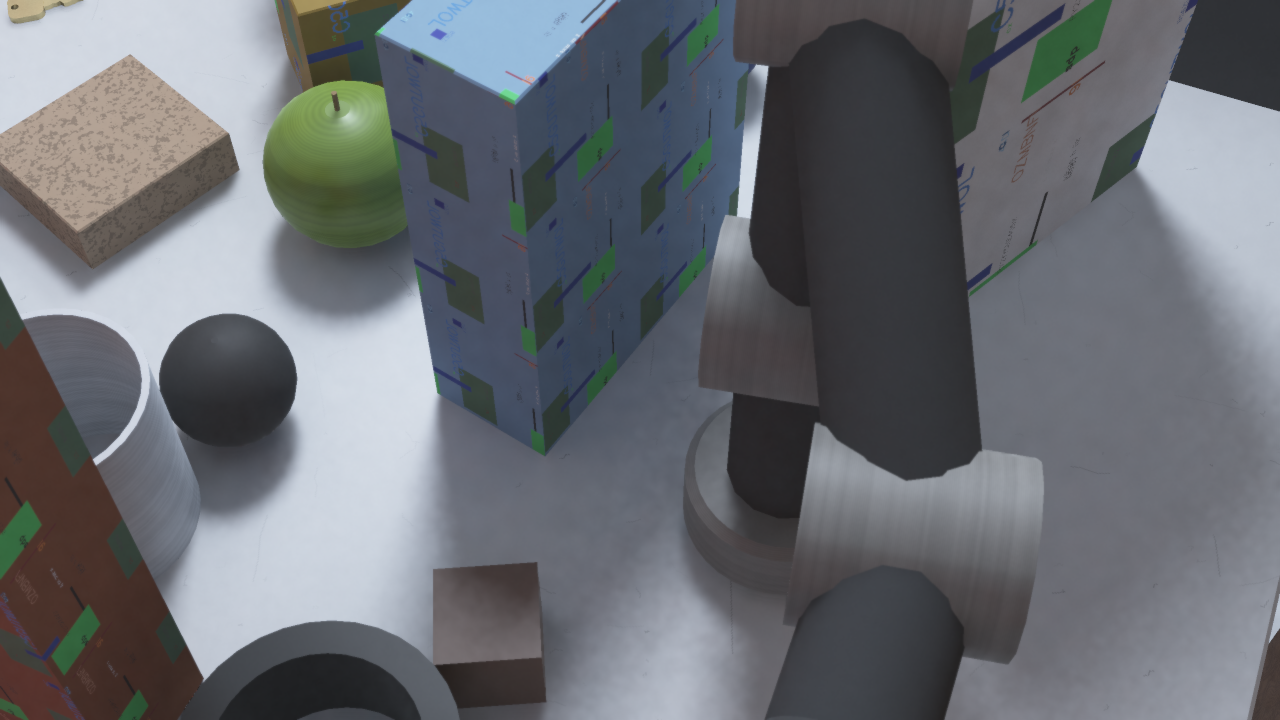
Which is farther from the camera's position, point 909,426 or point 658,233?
point 658,233

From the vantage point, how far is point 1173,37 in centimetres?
71.6

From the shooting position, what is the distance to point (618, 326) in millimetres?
697

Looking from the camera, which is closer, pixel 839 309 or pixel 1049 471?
pixel 839 309

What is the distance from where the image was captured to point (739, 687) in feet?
2.078

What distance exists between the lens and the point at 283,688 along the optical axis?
60.2 cm

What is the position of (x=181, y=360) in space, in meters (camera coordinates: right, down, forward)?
(-0.187, 0.000, 0.661)

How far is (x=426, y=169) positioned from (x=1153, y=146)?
399 mm

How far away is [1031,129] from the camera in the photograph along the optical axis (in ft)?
2.198

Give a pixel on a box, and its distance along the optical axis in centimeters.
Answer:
[558, 186], 58.0 centimeters

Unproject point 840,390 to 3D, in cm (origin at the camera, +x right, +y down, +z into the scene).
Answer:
(5.9, 0.9, 47.6)

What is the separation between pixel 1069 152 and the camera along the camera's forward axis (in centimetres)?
71.8

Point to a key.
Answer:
[33,9]

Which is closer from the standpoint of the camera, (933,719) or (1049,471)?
(933,719)

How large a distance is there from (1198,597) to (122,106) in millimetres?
539

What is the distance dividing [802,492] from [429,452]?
17.1 cm

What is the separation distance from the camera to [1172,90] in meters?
0.827

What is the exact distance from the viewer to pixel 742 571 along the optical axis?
0.646m

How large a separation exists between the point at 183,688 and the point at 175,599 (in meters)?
0.048
